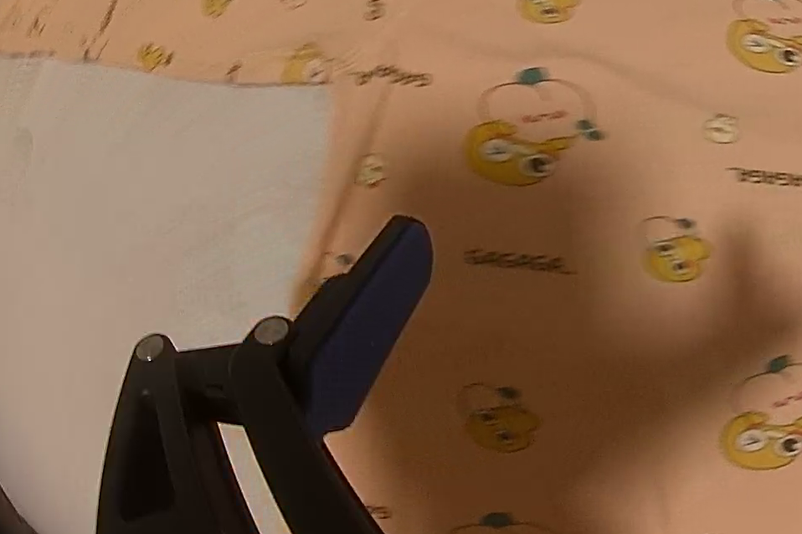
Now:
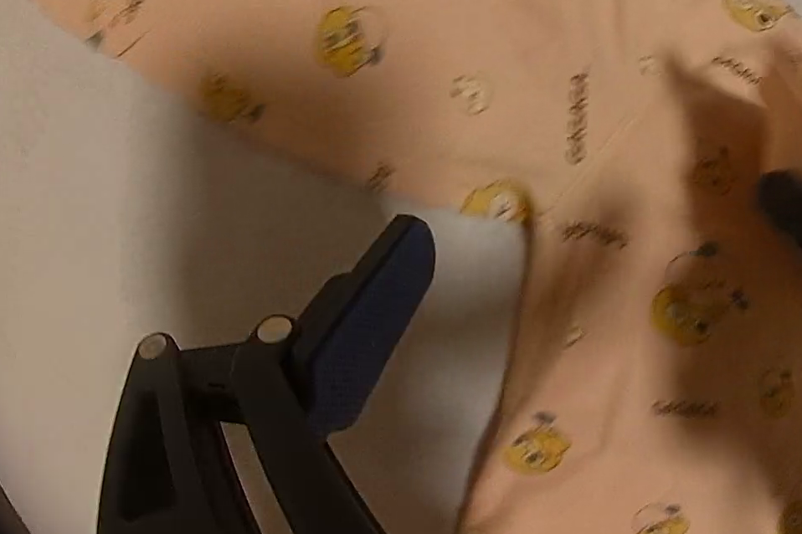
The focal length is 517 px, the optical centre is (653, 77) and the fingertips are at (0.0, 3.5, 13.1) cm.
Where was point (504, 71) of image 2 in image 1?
out of view
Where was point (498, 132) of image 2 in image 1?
[313, 15]
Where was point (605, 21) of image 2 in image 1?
out of view
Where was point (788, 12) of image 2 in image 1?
out of view
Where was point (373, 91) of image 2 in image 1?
[233, 17]
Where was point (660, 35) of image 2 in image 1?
out of view
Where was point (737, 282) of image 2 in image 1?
[585, 110]
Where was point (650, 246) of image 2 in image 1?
[461, 81]
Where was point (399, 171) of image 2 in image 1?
[245, 64]
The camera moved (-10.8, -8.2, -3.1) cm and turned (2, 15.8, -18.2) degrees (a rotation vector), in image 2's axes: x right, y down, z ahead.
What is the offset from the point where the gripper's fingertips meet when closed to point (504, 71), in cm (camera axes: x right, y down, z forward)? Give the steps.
Same point in image 1: out of view, so can't triangulate
Depth by eye ~ 16.8 cm
Right of the camera ~ -5.0 cm
Down from the camera ~ -0.2 cm
From the fingertips = (right, down, depth) - fingertips = (-5.0, -0.2, 16.8) - (0.0, 3.5, 13.1) = (-5.0, -3.7, 3.7) cm
Between the fingers? no
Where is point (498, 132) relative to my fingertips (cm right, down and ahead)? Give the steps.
Same point in image 1: (313, 15)
Lens distortion: too large to triangulate
Depth by eye ~ 15.9 cm
Right of the camera ~ -4.9 cm
Down from the camera ~ 1.8 cm
From the fingertips = (right, down, depth) - fingertips = (-4.9, 1.8, 15.9) - (0.0, 3.5, 13.1) = (-4.9, -1.7, 2.8) cm
Between the fingers? no
